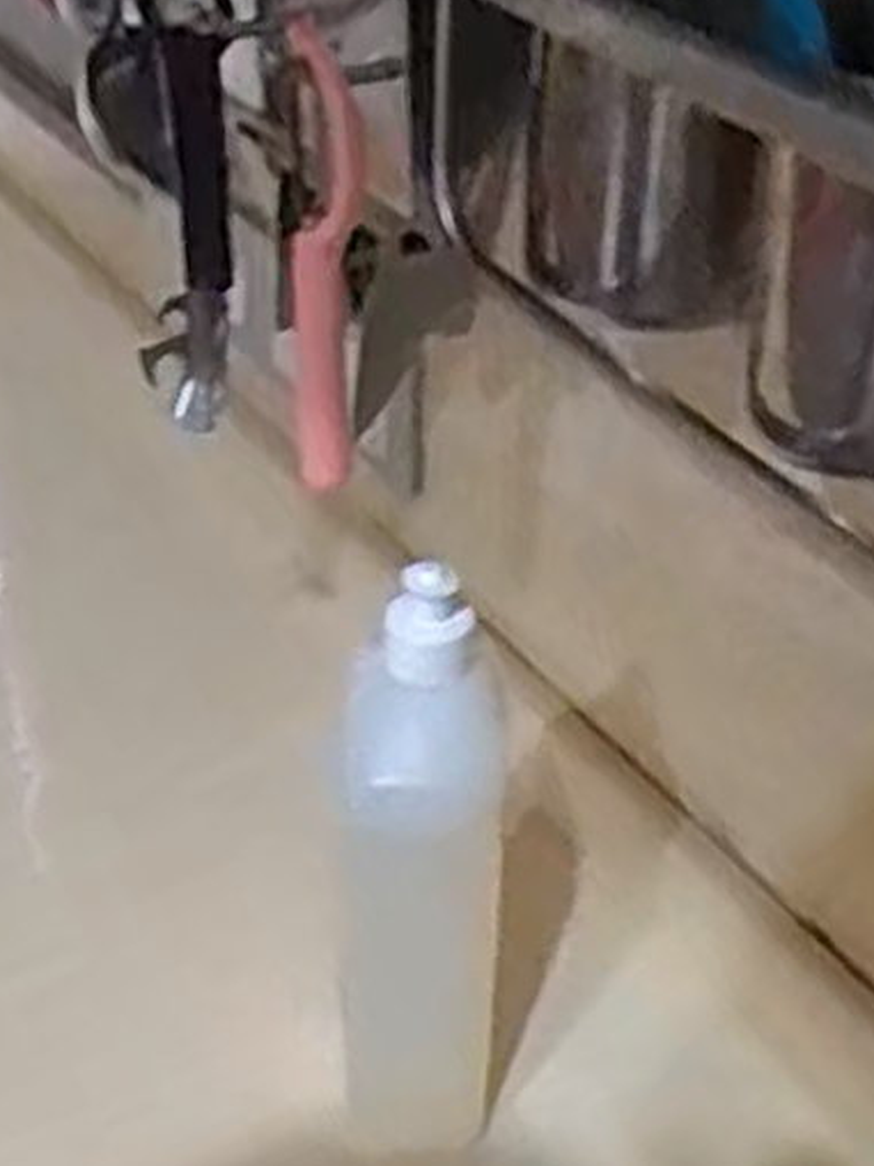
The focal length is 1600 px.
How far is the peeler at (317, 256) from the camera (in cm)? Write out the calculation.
Edges: (316, 25), (325, 496)
Real span ≈ 17.1 cm
Span in pixels = √((325 - 316)² + (496 - 25)²) = 471 px
Distance = focal length · real span / span in pixels = 1600 · 17.1 / 471 = 58.1 cm
